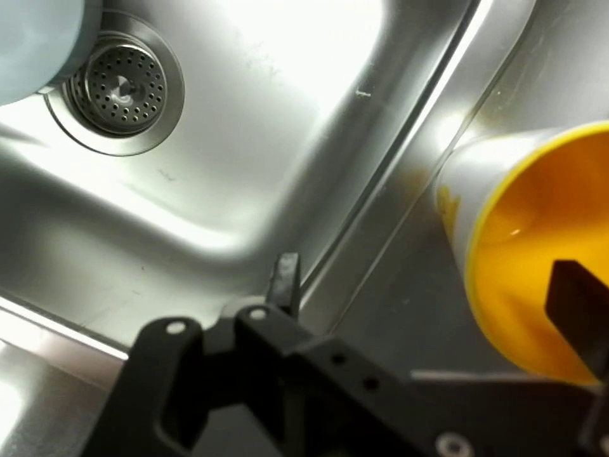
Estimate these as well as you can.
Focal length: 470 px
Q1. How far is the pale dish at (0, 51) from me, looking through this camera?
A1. 384 mm

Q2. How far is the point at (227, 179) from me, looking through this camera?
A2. 420 mm

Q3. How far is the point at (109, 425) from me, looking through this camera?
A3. 83 mm

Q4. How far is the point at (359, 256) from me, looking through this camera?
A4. 300 mm

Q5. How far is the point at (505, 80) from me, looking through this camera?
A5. 259 mm

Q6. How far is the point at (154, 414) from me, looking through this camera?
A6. 84 mm

